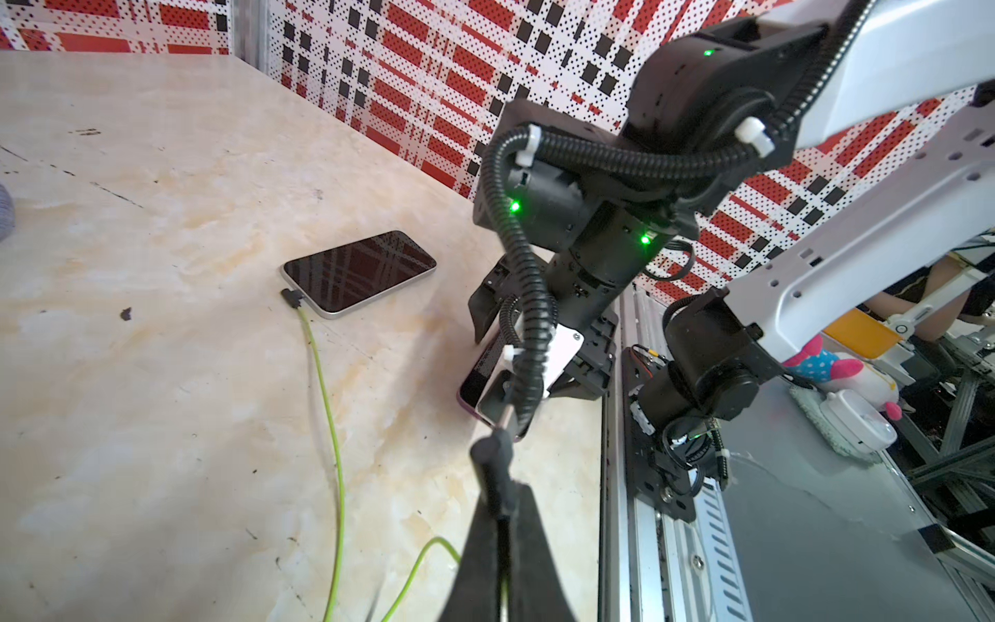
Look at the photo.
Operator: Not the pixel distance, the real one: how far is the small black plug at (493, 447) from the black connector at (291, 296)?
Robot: I'd say 28.9cm.
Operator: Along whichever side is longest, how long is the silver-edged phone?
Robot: I'd put the silver-edged phone at 15.4cm.
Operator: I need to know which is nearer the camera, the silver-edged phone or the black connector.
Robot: The black connector is nearer.
